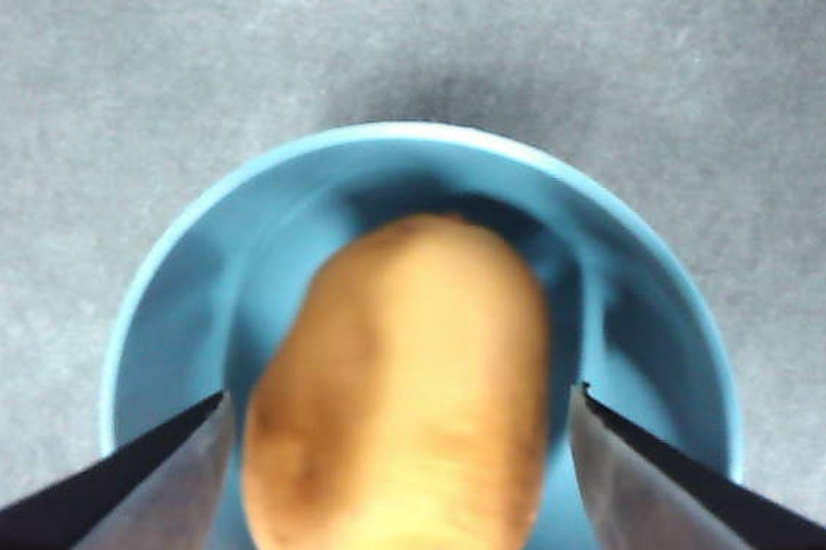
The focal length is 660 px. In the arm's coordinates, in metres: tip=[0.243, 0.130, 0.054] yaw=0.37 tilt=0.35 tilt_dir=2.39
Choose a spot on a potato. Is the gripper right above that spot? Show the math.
Potato: pixel (407, 416)
Going straight down, the gripper lands at: (409, 408)
Gap right in the image ≈ 0.002 m
Gap up in the image ≈ 0.002 m
Image right, in the arm's axes = (cos(yaw), sin(yaw)) = (cos(0.37), sin(0.37)) = (0.932, 0.362)
Image up, in the arm's axes = (-sin(yaw), cos(yaw)) = (-0.362, 0.932)
Move = gap right * image right + gap up * image up = 0.002 * (0.932, 0.362) + 0.002 * (-0.362, 0.932) = (0.001, 0.003) m
Goal = tip + move = (0.243, 0.130) + (0.001, 0.003) = (0.244, 0.133) m
Distance to move = sqrt(0.001^2 + 0.003^2) = 0.003 m
Lined up (within 0.02 m)? 0.003 < 0.02, so yes
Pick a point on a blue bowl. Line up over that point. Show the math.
Blue bowl: pixel (178, 283)
Going straight down, the gripper lands at: (409, 408)
Gap right in the image ≈ -0.048 m
Gap up in the image ≈ 0.024 m
Image right, in the arm's axes = (cos(yaw), sin(yaw)) = (cos(0.37), sin(0.37)) = (0.932, 0.362)
Image up, in the arm's axes = (-sin(yaw), cos(yaw)) = (-0.362, 0.932)
Move = gap right * image right + gap up * image up = -0.048 * (0.932, 0.362) + 0.024 * (-0.362, 0.932) = (-0.053, 0.005) m
Goal = tip + move = (0.243, 0.130) + (-0.053, 0.005) = (0.190, 0.135) m
Distance to move = sqrt((-0.053)^2 + 0.005^2) = 0.053 m
Already lined up (within 0.02 m)? 0.053 >= 0.02, so no
